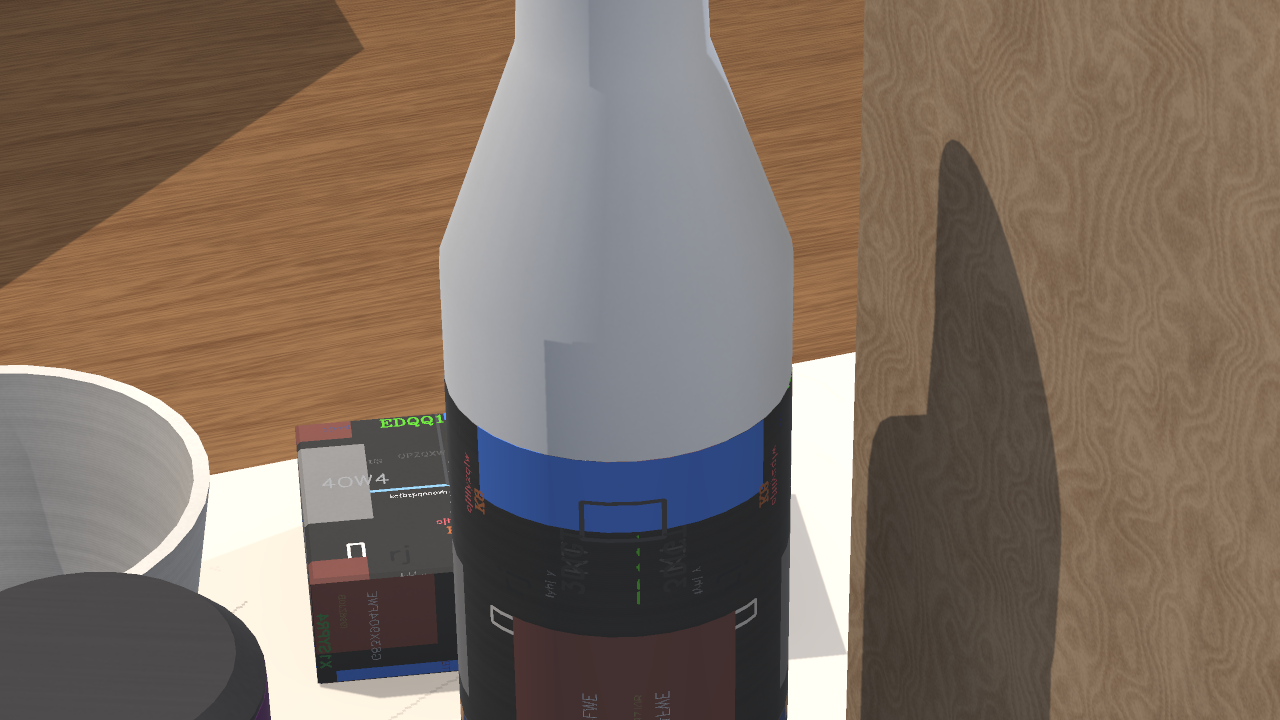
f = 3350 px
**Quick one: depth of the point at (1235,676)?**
504 mm

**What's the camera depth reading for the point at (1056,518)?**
546 mm

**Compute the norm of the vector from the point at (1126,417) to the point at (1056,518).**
35 mm

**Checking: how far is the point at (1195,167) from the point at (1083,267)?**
41 mm

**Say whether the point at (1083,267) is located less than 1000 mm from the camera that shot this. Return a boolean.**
true

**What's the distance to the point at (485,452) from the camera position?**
564 mm

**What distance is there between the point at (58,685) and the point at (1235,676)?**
174 mm

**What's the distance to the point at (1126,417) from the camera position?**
517 mm

